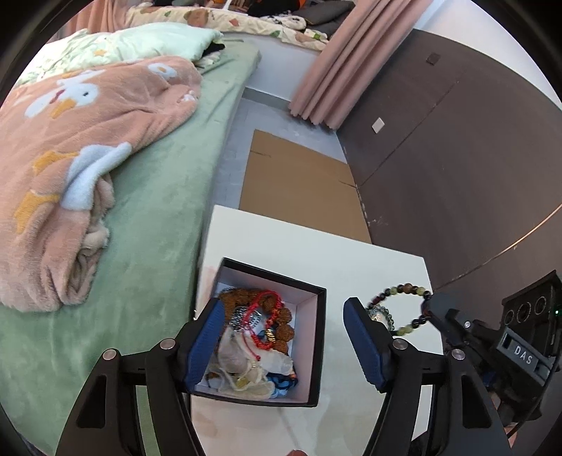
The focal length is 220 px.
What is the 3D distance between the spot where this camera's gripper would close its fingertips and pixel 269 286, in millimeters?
74

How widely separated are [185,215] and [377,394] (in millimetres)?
344

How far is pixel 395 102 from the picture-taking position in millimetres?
934

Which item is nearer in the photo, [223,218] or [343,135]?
[223,218]

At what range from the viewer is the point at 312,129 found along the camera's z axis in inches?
55.57

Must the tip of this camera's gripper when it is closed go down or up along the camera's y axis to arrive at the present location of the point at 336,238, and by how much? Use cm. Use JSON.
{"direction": "up", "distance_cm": 4.3}

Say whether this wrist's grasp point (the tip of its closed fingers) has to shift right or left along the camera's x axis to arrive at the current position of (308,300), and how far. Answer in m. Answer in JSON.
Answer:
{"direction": "right", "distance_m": 0.026}

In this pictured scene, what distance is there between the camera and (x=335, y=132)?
1543 millimetres

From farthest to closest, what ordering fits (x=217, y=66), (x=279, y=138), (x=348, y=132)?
1. (x=348, y=132)
2. (x=279, y=138)
3. (x=217, y=66)

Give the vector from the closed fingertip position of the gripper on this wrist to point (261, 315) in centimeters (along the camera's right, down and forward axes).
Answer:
(-2.0, 3.3, 6.8)

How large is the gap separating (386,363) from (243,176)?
37.02 inches

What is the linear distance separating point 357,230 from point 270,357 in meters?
0.96

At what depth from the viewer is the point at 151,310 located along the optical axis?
0.581 ft

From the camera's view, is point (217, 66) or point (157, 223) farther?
point (217, 66)

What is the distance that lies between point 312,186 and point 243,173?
0.36 meters

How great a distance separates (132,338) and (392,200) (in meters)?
1.08

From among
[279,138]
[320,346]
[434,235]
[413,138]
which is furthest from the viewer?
[279,138]

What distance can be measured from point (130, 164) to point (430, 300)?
0.38 metres

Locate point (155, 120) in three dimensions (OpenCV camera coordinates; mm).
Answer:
(-210, -204, 268)

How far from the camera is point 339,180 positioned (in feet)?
3.94

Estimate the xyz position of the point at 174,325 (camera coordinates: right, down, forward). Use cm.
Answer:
(-10.6, 8.0, 18.3)

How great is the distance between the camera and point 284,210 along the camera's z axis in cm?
91.1

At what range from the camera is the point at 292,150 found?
3.817 feet

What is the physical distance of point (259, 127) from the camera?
117.4 centimetres

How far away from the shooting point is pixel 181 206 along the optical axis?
0.25 m

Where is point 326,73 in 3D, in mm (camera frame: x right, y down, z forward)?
(272, -1073, 1029)

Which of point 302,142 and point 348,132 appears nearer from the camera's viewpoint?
point 302,142
